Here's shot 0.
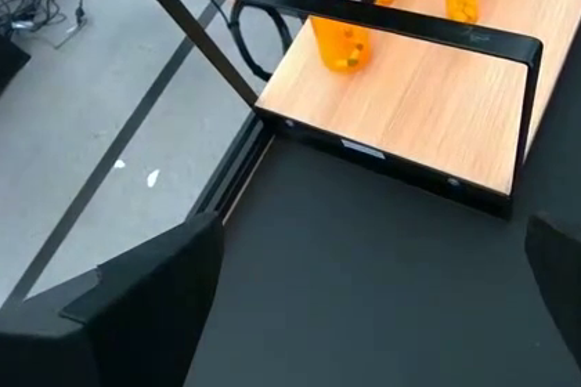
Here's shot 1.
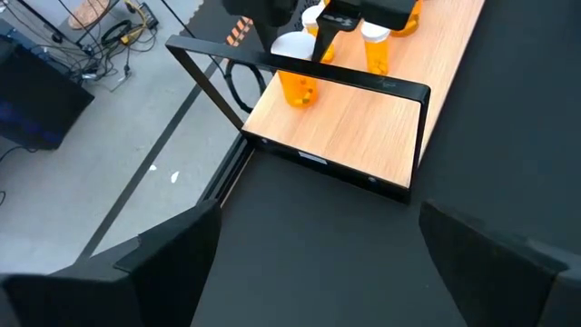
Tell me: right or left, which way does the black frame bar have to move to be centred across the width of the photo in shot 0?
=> left
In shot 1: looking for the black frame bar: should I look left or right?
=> right
